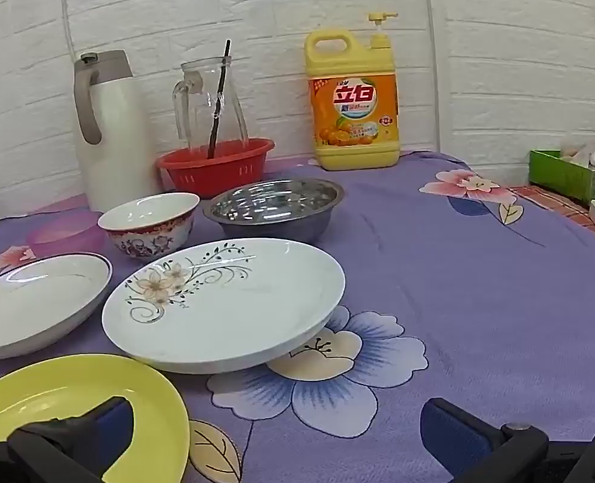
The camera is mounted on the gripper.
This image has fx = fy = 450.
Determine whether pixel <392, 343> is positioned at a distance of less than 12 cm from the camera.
Nope.

